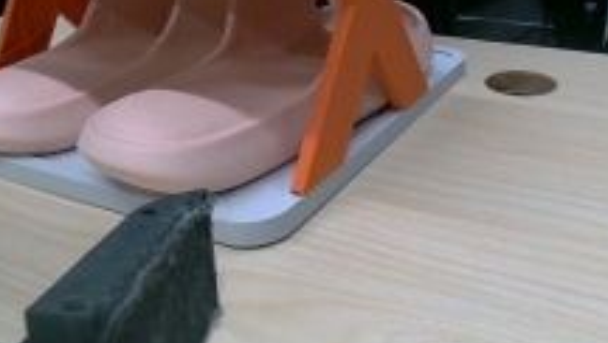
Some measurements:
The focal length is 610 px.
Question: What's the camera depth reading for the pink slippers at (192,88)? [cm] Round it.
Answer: 31 cm

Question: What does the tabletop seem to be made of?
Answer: Light wood or wood-effect board

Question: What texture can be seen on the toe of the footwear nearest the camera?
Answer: The top of the toe has a fine pattern of small raised dots or bumps.

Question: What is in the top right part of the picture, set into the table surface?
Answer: It is a round hole in the table.

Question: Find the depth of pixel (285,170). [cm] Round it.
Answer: 30 cm

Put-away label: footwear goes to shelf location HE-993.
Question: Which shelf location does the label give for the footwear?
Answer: The label gives shelf location HE-993.

